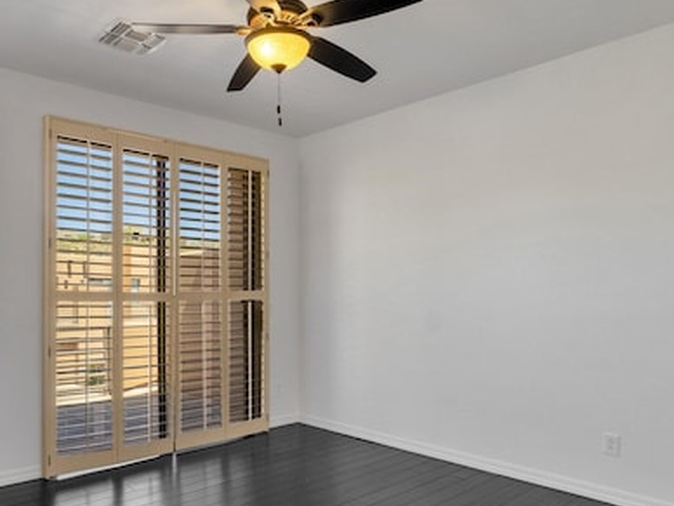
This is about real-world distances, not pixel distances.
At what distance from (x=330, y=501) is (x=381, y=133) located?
9.68 ft

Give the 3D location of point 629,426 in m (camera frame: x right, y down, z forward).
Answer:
(1.70, 1.03, 3.53)

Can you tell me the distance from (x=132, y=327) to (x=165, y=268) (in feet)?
1.77

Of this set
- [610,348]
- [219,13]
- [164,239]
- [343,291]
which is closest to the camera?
[219,13]

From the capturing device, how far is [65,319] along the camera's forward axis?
12.2 ft

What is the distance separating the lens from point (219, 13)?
9.92 feet

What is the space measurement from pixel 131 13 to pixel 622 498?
3.92m

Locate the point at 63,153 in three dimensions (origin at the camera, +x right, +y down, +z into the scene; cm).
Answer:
(-191, -69, 380)

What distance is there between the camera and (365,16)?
2450mm

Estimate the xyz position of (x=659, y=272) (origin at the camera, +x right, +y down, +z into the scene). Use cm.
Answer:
(180, 12, 348)

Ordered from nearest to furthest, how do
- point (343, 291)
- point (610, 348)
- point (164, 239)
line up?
point (610, 348)
point (164, 239)
point (343, 291)

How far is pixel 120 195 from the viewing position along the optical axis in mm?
4040

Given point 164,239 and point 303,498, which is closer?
point 303,498

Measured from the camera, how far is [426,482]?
3.78 metres

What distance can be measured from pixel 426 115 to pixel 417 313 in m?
1.54

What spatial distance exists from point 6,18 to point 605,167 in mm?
3547

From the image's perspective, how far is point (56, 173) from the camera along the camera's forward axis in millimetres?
3743

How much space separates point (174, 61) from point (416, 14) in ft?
4.94

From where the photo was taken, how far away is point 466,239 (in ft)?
14.2

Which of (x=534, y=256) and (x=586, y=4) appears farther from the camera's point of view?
(x=534, y=256)

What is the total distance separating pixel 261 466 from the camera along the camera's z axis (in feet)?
13.0

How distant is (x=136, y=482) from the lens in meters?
3.55

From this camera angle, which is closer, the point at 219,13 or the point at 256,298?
the point at 219,13
